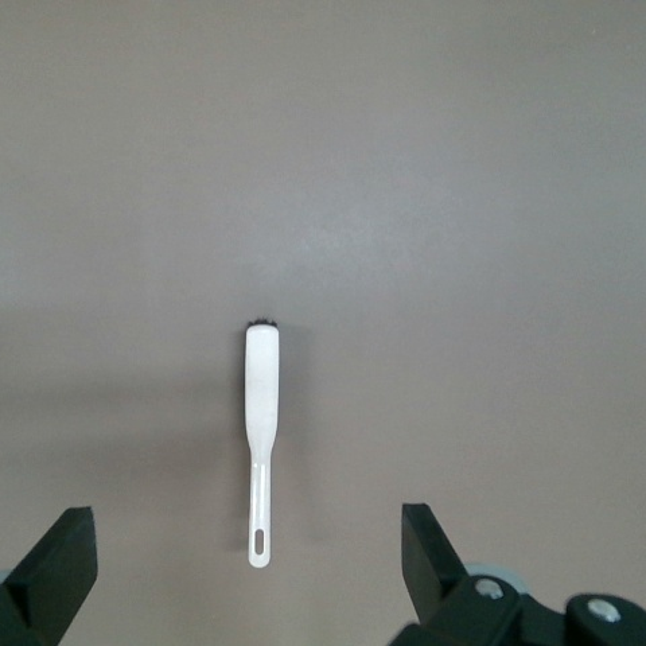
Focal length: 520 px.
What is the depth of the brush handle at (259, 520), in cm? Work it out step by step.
Physical span ≈ 11.7 cm
Opposite edges: (259, 460), (259, 567)
Span in the image = 567 - 460 = 107 px
Depth = focal length * physical span / span in the image = 520 * 11.7 / 107 = 56.9 cm
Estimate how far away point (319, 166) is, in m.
0.643
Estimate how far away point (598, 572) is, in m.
0.693
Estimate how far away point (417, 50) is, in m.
0.636
